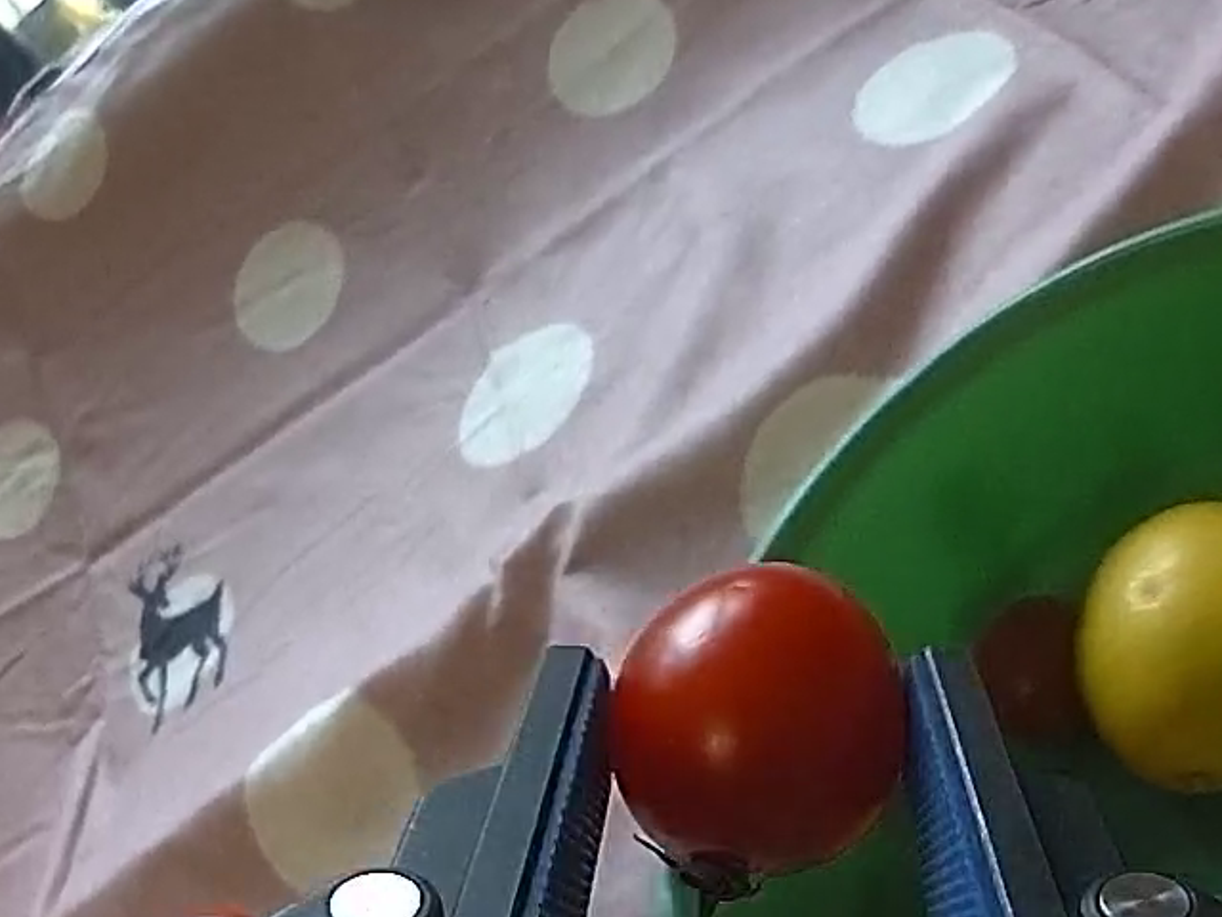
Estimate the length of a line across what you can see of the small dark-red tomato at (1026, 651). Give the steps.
Actual size ≈ 3.0 cm
Endpoints: (1021, 601), (1035, 740)
Size in the image = √((1035 − 1021)² + (740 − 601)²) = 140 px
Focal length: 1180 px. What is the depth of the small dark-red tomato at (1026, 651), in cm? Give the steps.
Distance = focal length × actual size / size in the image = 1180 × 3.0 / 140 = 25.3 cm
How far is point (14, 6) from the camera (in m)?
1.10
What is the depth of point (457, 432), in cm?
46.9
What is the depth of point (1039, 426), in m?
0.24
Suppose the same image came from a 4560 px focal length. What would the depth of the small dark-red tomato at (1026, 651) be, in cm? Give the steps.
Distance = focal length × actual size / size in the image = 4560 × 3.0 / 140 = 97.7 cm
